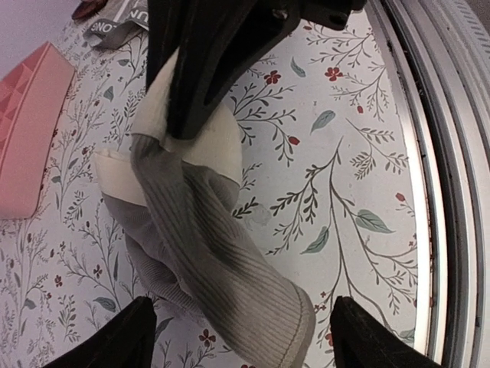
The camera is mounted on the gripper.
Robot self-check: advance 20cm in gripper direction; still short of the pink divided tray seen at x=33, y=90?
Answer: yes
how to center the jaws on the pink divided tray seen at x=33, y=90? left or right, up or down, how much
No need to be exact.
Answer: 32cm to the left, 9cm up
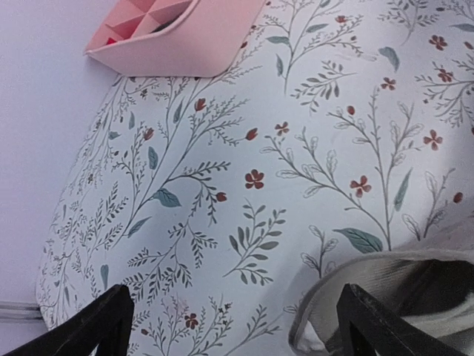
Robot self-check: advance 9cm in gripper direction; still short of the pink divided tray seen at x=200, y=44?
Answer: yes
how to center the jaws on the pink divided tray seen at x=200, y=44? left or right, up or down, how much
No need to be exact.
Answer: 3cm to the left, 10cm up
